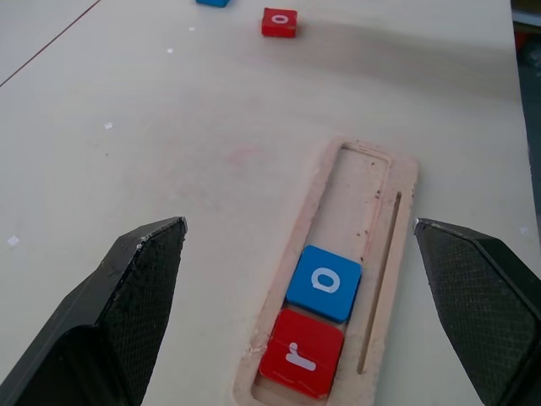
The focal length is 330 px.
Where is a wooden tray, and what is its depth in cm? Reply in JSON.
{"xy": [353, 215], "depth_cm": 20.2}
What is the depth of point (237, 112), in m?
0.245
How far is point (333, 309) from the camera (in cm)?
16.1
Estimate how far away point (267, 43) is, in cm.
28.8
